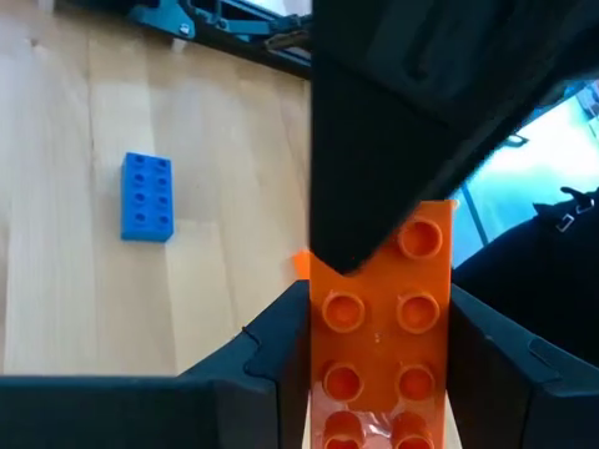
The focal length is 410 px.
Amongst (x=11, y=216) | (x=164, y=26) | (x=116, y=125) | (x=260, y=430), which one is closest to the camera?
(x=260, y=430)

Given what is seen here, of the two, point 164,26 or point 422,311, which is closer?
point 422,311

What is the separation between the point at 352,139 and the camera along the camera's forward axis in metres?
0.073

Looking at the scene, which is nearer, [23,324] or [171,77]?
[23,324]

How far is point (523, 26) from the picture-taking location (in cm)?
5.3

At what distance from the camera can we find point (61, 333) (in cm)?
26.1

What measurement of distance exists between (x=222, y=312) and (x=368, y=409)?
245mm

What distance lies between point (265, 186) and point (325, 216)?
327 millimetres

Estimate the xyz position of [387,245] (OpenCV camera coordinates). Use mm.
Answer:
(20, 5, 90)

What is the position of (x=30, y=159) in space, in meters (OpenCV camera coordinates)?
(-0.185, -0.045, 0.297)

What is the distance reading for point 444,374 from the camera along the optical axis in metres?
0.089

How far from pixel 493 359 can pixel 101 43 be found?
414 mm

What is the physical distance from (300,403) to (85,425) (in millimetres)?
49

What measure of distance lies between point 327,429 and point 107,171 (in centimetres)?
28.9

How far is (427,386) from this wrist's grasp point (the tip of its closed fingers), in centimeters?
2.6

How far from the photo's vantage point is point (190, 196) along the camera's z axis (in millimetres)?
354

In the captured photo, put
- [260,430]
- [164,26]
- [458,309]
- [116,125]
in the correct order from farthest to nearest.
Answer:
[164,26]
[116,125]
[458,309]
[260,430]

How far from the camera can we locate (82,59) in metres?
0.356

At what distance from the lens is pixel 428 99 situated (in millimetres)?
63

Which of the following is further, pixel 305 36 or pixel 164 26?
pixel 305 36

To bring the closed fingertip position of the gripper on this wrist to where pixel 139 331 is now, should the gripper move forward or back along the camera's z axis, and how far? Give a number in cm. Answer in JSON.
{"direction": "forward", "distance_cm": 17.7}

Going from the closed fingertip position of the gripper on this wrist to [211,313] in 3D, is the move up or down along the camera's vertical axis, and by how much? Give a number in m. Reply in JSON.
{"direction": "down", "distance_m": 0.049}

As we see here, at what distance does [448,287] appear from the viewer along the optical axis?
9.1 centimetres

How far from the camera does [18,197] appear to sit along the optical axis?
0.281 metres

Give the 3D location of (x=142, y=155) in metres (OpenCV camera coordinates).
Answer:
(-0.118, -0.053, 0.319)

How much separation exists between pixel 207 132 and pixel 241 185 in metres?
0.060

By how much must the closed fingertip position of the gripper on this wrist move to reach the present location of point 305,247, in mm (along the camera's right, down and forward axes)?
(-14, 3, 293)
